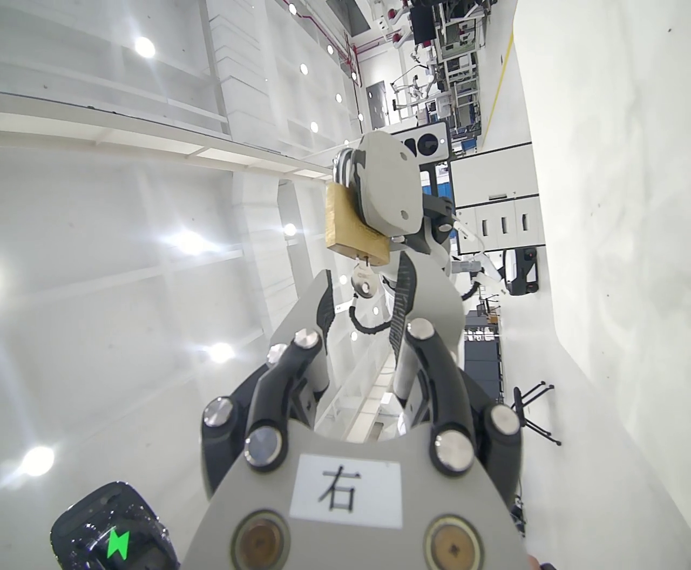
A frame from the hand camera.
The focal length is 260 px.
> How far is the point at x=356, y=18 located from the point at x=194, y=323?
A: 1373 centimetres
B: 679 centimetres
C: 335 centimetres
B
> I'm trying to figure out if the point at x=608, y=214 or the point at x=230, y=459 is closer to the camera. Which?
A: the point at x=230, y=459
B: the point at x=608, y=214
A
> Depth estimate for the point at x=95, y=183, please.
A: 528 centimetres
B: 257 centimetres
C: 125 centimetres
B
> Which is closer: the point at x=356, y=18, the point at x=476, y=39?
A: the point at x=476, y=39
B: the point at x=356, y=18
A
